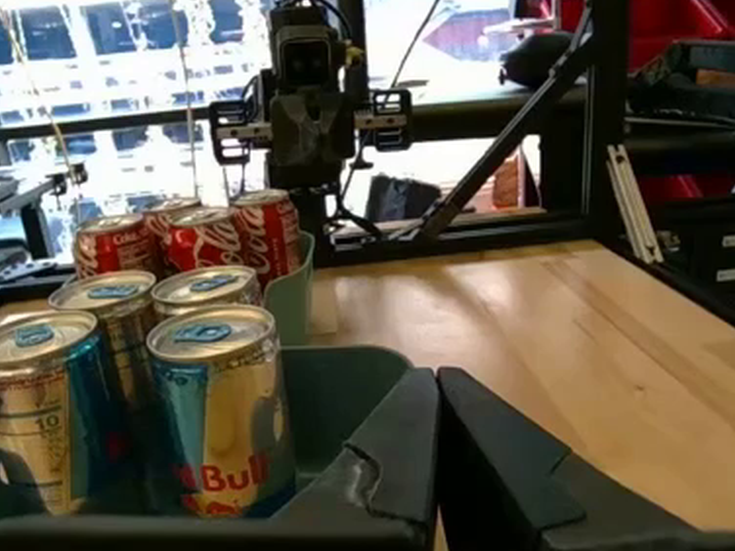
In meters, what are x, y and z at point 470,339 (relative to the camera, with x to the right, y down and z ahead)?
(0.092, 0.057, 0.570)

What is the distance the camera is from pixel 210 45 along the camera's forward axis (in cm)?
343.9

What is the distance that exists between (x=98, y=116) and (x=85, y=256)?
3.26 m

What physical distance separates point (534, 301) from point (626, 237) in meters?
0.23

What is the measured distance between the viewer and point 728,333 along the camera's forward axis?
0.54 meters

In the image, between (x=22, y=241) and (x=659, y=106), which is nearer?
(x=659, y=106)

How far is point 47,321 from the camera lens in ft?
0.92

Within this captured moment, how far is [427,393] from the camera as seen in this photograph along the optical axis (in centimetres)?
9.2

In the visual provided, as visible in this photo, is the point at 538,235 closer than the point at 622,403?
No

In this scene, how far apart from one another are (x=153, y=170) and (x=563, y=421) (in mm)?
3423

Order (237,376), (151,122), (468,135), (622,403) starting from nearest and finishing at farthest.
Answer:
(237,376), (622,403), (468,135), (151,122)

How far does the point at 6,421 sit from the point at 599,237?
725 mm

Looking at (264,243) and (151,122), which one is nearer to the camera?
(264,243)

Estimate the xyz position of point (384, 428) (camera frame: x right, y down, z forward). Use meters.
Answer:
(0.002, 0.019, 0.079)

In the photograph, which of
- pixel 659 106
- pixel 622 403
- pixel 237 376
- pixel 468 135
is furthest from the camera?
pixel 468 135

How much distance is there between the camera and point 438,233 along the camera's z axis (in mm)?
815

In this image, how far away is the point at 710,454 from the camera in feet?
1.25

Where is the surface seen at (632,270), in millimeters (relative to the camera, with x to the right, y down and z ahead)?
(294, -5, 707)

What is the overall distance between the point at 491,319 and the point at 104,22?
3.40m

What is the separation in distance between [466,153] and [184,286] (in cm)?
89.3

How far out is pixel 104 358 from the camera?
282mm

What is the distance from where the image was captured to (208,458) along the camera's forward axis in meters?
0.25

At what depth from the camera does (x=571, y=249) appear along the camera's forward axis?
79.1 cm
